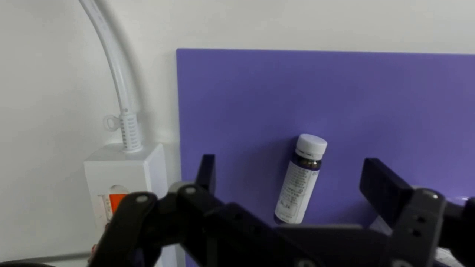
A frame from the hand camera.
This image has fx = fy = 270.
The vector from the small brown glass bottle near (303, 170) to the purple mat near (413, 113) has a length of 10.0 cm.
